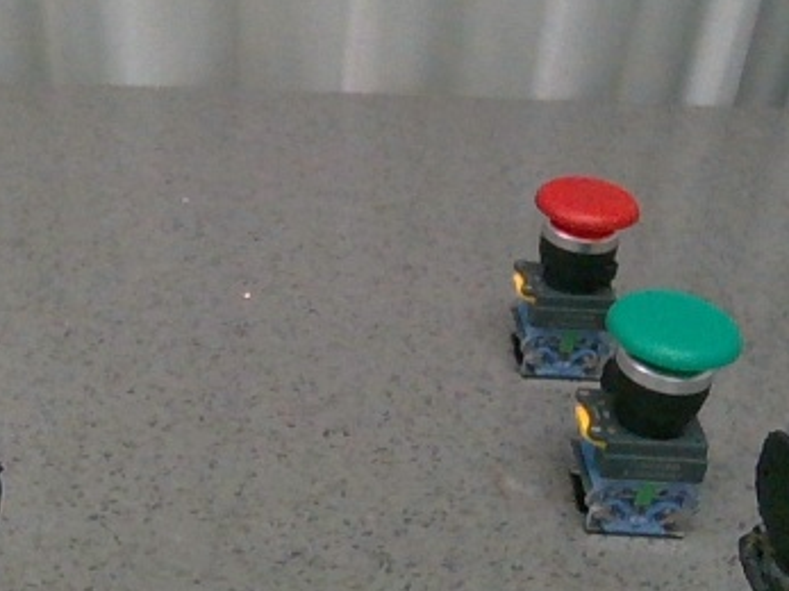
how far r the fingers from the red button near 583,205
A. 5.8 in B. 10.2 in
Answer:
B.
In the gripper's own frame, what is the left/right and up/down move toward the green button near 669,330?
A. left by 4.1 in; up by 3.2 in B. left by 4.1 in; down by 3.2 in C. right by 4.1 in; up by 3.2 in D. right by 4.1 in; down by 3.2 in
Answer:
D.
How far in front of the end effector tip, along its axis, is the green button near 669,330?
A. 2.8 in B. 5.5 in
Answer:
B.
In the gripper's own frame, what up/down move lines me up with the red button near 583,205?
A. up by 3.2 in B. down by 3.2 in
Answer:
B.
